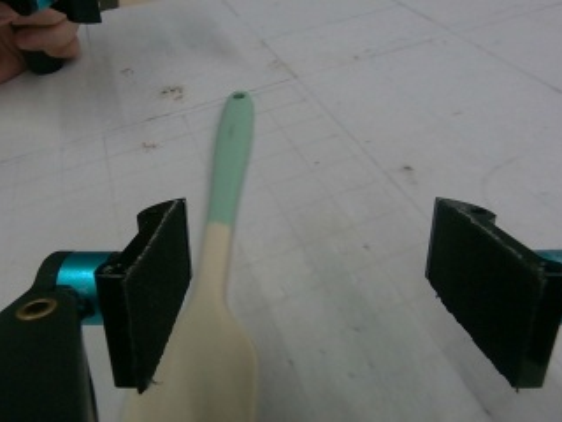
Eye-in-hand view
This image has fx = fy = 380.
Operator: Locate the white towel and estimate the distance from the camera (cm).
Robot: I can't tell, because I don't see any white towel.
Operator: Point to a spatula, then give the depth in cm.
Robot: (218, 264), 15.5 cm
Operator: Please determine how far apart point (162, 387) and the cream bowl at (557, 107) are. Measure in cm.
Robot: No cream bowl in view, so I can't say.
